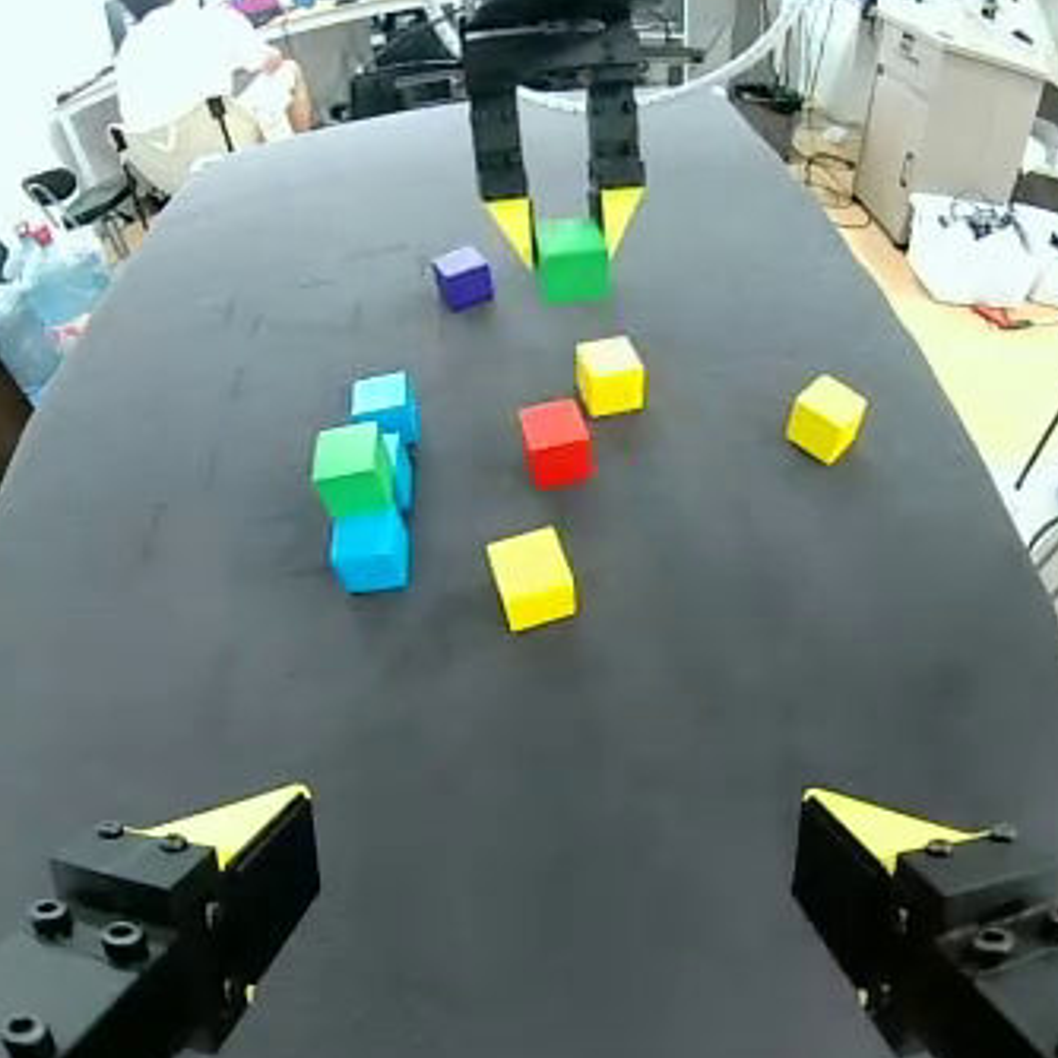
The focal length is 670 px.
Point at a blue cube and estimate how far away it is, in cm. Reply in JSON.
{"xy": [372, 543], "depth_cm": 29.9}
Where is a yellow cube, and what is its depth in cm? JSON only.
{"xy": [533, 574], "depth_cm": 28.5}
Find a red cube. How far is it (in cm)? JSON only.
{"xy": [555, 429], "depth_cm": 32.8}
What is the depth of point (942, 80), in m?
1.272
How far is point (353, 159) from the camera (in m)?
0.617
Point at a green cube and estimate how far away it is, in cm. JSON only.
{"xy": [568, 242], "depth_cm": 27.4}
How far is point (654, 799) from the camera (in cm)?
25.7
